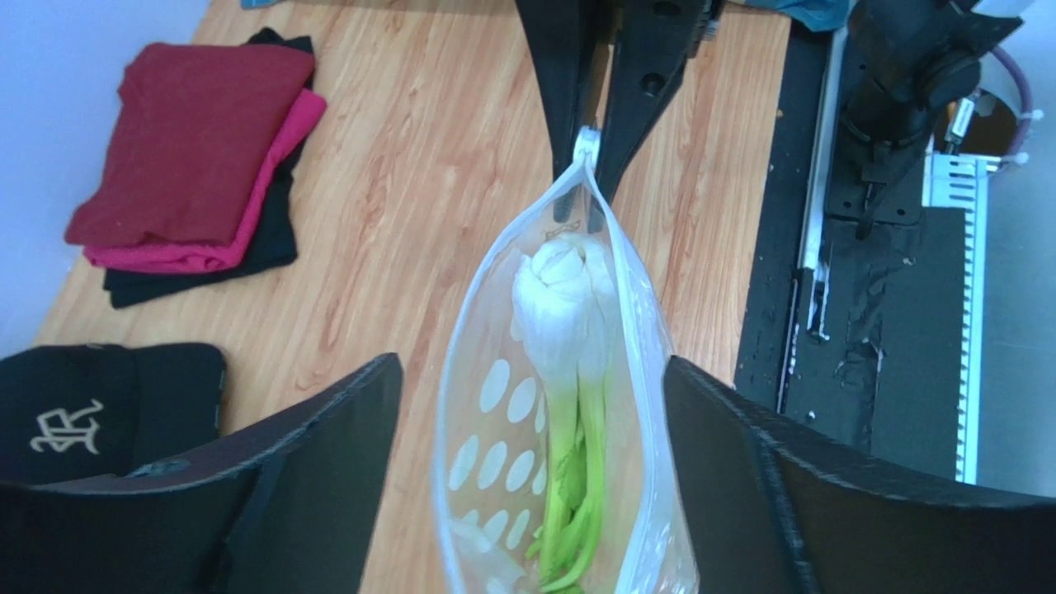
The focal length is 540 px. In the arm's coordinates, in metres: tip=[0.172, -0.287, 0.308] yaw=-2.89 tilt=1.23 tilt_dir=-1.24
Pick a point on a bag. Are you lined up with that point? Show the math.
Bag: pixel (492, 423)
Where the gripper would land if lowered straight down: (579, 417)
Offset right in the image ~ -0.037 m
Offset up in the image ~ -0.003 m
Image right, in the arm's axes = (cos(yaw), sin(yaw)) = (cos(-2.89), sin(-2.89)) = (-0.969, -0.249)
Image up, in the arm's axes = (-sin(yaw), cos(yaw)) = (0.249, -0.969)
Move = offset right * image right + offset up * image up = -0.037 * (-0.969, -0.249) + (-0.003) * (0.249, -0.969) = (0.035, 0.012) m
New position = tip + move = (0.172, -0.287) + (0.035, 0.012) = (0.207, -0.275) m
Distance to move = sqrt(0.035**2 + 0.012**2) = 0.037 m
Lined up (within 0.02 m)? 0.037 >= 0.02, so no
